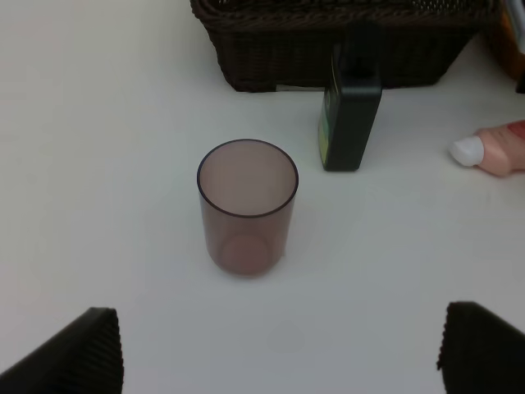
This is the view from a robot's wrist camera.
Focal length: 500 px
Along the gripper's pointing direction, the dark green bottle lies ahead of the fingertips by 13.1 in.
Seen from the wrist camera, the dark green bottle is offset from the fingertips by 2.9 in right.
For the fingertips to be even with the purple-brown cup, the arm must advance 10.9 in.
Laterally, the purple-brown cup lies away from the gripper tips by 0.7 in left.
